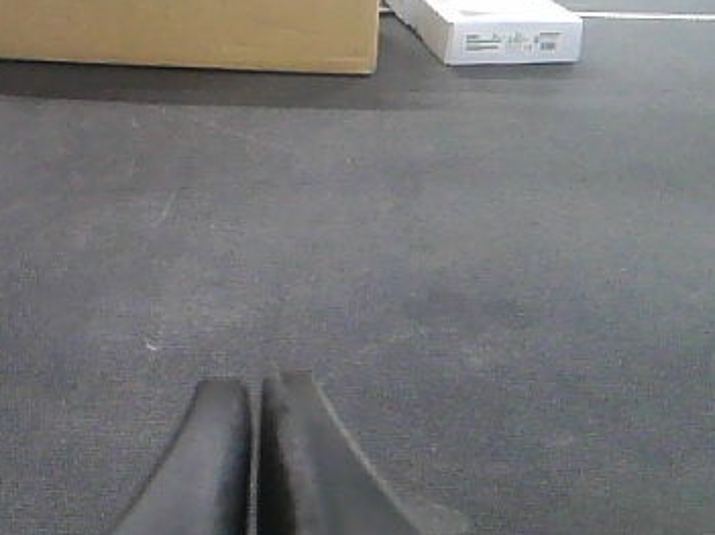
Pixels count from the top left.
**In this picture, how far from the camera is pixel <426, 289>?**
0.567 m

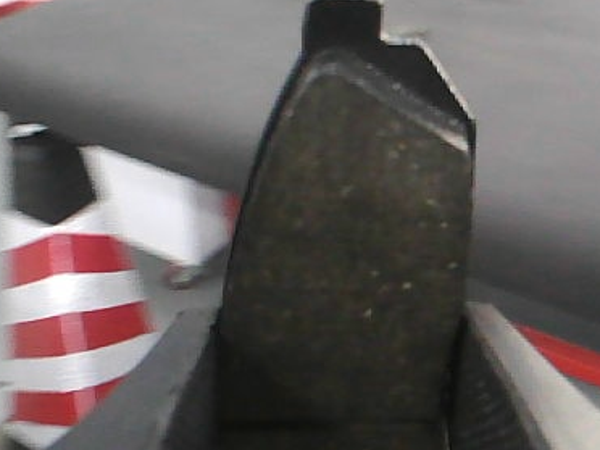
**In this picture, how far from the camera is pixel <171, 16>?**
1.040 m

